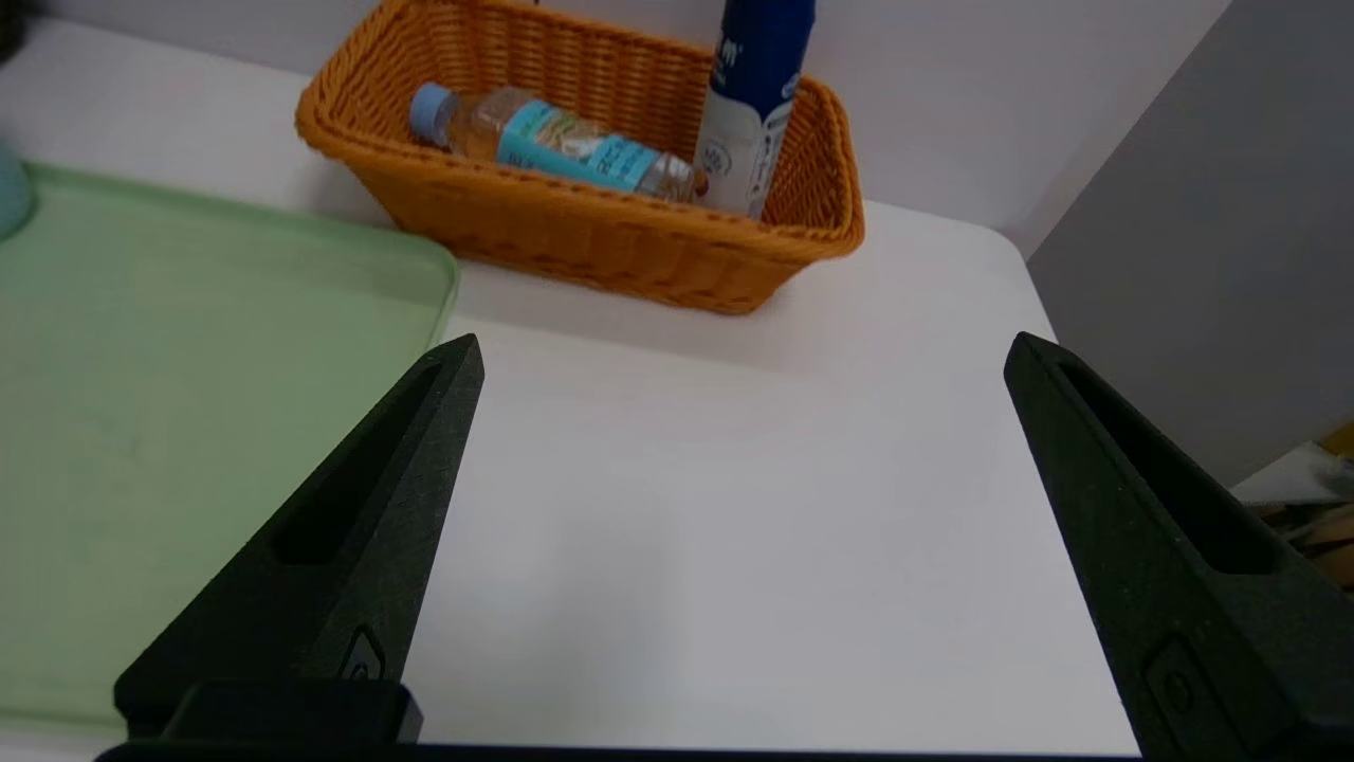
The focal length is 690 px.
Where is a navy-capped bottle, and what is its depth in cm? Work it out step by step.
Pixel: (735, 139)
Edges: (706, 93), (790, 110)
Span in pixels = sqrt((790 - 706)**2 + (110 - 93)**2) = 86 px
True span ~ 4.6 cm
Distance from the camera = focal length * true span / span in pixels = 690 * 4.6 / 86 = 36.9 cm
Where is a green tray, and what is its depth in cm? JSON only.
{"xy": [218, 324], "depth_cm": 33.9}
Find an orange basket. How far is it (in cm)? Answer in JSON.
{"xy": [683, 255], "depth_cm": 37.3}
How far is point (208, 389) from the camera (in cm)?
31.6
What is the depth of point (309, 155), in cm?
44.0
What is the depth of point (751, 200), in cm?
41.6
